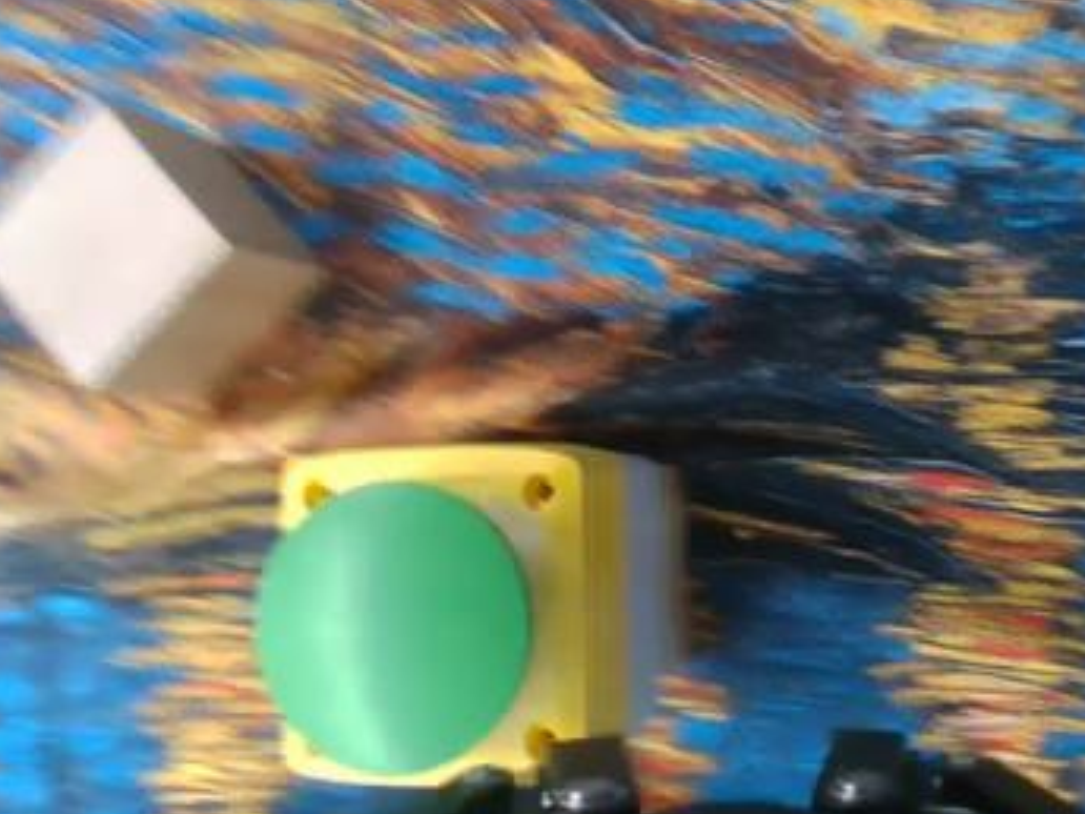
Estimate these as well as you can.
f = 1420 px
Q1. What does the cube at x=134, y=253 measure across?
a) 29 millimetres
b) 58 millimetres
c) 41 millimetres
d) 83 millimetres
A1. d

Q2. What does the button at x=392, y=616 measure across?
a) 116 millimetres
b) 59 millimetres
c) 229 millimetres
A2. b

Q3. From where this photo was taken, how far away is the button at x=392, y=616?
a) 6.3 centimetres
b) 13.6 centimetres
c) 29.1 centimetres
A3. c

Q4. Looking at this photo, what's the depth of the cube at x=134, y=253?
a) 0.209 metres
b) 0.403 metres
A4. b

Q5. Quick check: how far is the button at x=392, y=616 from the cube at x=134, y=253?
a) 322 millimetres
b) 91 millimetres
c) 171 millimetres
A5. c

